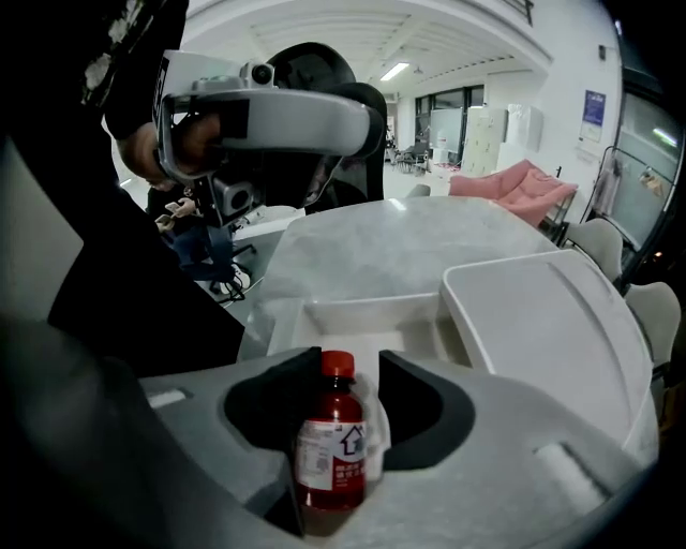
Prompt: What is the depth value of the marbled table @ 376,241, in m? Answer in a sentence.
Response: The picture puts the marbled table @ 376,241 at a depth of 0.296 m.

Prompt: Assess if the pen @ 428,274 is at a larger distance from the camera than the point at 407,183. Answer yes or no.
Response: No pen in view, so I can't say.

Prompt: Tell me whether the point at 375,273 is closer to the camera than the point at 407,129. Answer yes or no.
Response: Yes

